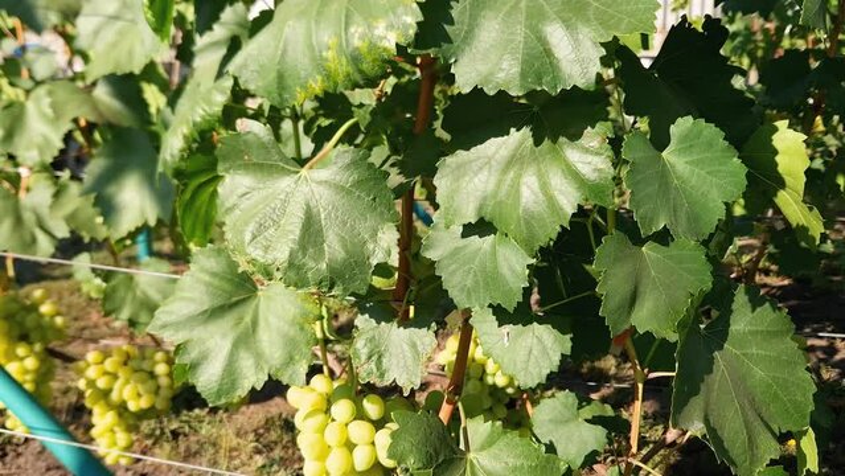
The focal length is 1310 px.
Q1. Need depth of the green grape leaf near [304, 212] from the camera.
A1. 104.9 cm

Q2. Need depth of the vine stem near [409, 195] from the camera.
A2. 112.7 cm

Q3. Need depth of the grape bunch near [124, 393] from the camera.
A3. 155.1 cm

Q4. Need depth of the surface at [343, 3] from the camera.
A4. 99.0 cm

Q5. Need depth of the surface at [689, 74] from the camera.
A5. 108.0 cm

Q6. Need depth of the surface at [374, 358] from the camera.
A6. 112.8 cm

